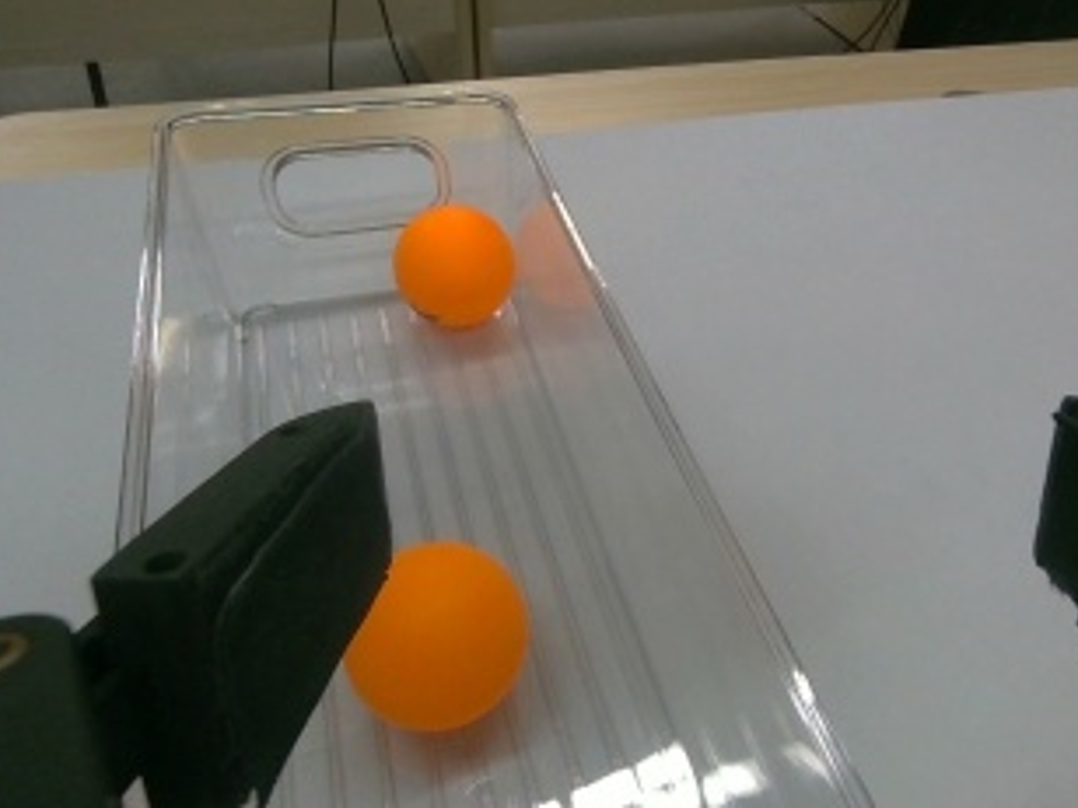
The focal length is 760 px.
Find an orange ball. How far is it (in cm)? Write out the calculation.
Position in the image: (453, 250)
Edges: (400, 237), (509, 292)
Span in the image = √((509 − 400)² + (292 − 237)²) = 122 px
Actual span ≈ 3.9 cm
Depth = focal length × actual span ÷ span in the image = 760 × 3.9 ÷ 122 = 24.3 cm
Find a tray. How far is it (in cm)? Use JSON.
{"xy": [659, 711], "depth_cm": 18.7}
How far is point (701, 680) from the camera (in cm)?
19.3
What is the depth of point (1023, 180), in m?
0.383
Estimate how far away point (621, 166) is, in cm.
35.2
